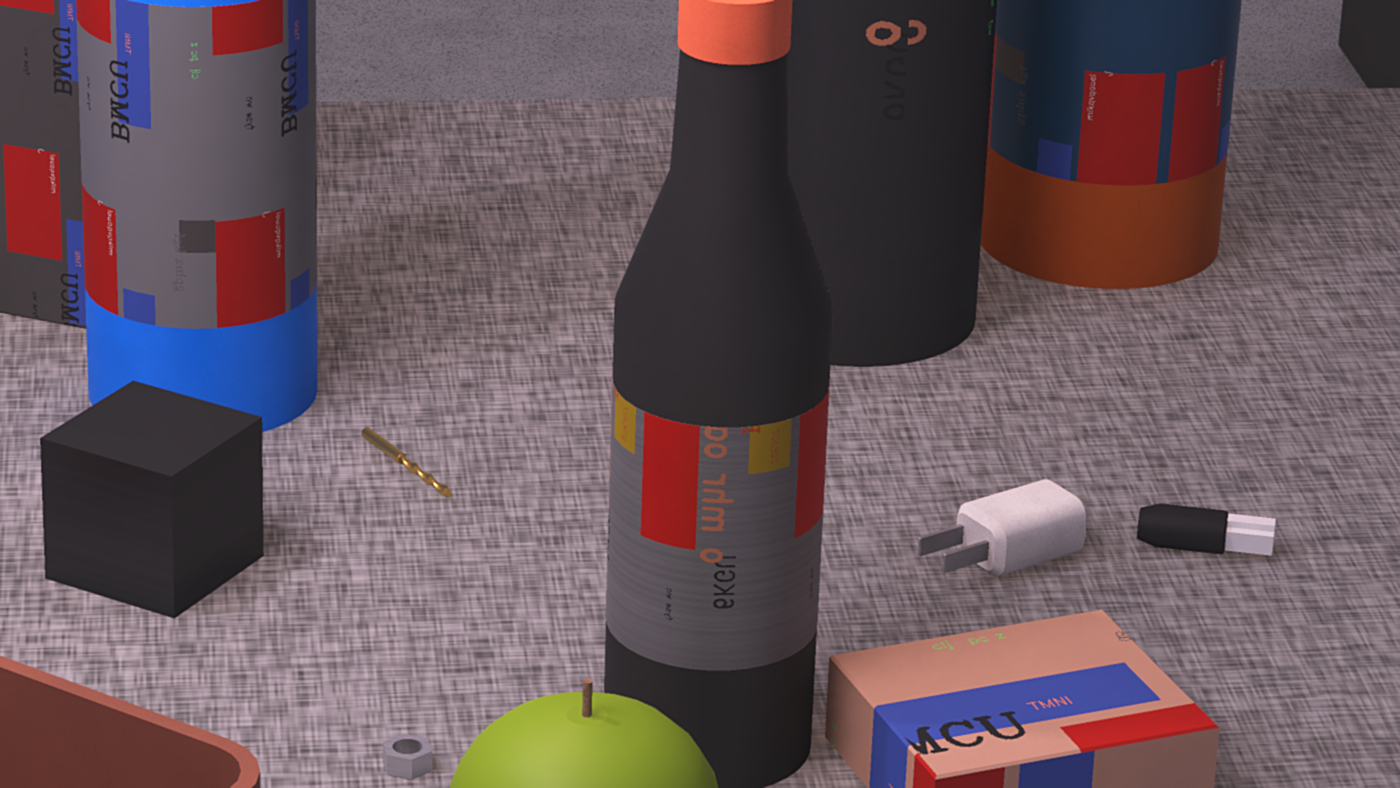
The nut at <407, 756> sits one hundred twenty-three centimetres from the camera.
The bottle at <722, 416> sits one hundred seventeen centimetres from the camera.
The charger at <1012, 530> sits one hundred thirty-four centimetres from the camera.
